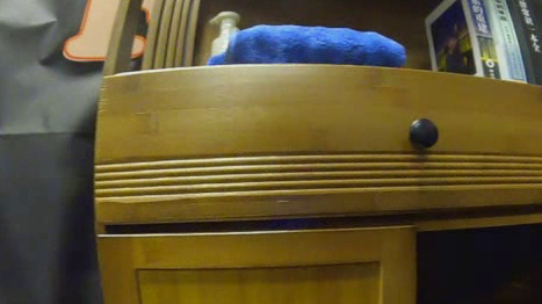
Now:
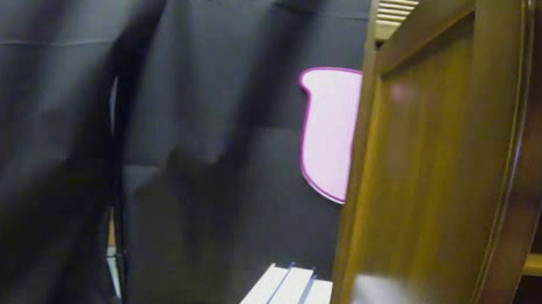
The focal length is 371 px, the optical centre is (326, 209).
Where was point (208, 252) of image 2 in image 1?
out of view
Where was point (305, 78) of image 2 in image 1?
hidden
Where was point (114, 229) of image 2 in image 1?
out of view
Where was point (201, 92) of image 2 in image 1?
[17, 242]
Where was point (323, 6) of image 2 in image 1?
hidden
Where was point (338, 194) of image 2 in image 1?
out of view
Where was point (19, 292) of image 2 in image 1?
out of view
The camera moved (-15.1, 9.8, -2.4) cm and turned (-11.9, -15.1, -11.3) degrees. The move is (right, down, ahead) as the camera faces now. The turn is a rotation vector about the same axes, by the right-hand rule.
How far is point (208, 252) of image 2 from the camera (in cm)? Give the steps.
In image 1: out of view, so can't triangulate
Depth by eye ≈ 69.9 cm
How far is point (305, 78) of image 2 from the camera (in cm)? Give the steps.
In image 1: hidden, so can't triangulate
Depth by eye ≈ 64.4 cm
